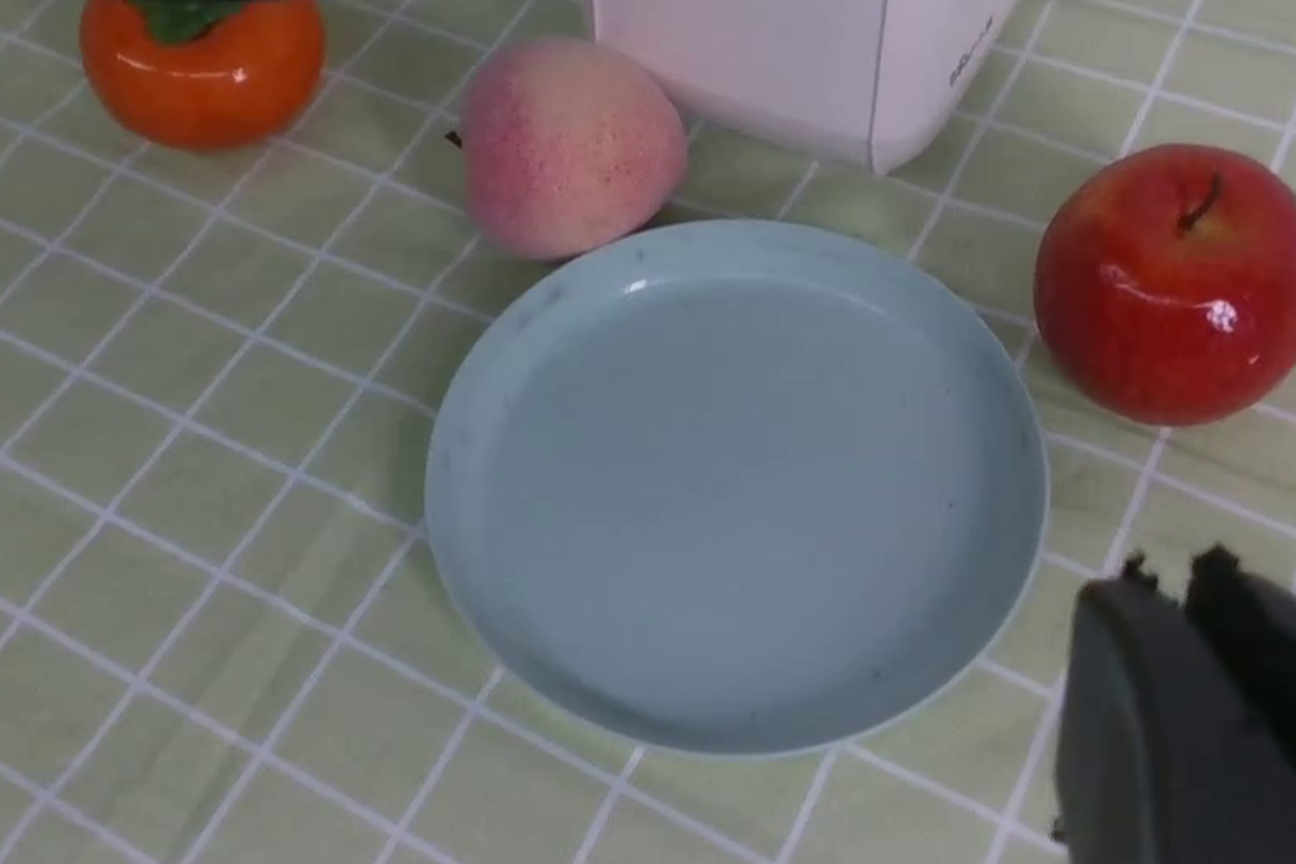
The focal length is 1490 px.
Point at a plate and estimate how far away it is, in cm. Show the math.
Location: (736, 483)
Endpoints: (426, 469), (1045, 505)
Apparent size = √((1045 − 426)² + (505 − 469)²) = 620 px
Physical size ≈ 18.6 cm
Depth = focal length × physical size ÷ apparent size = 1490 × 18.6 ÷ 620 = 44.7 cm
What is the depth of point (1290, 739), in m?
0.088
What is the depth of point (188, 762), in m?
0.433
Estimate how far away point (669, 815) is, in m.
0.408
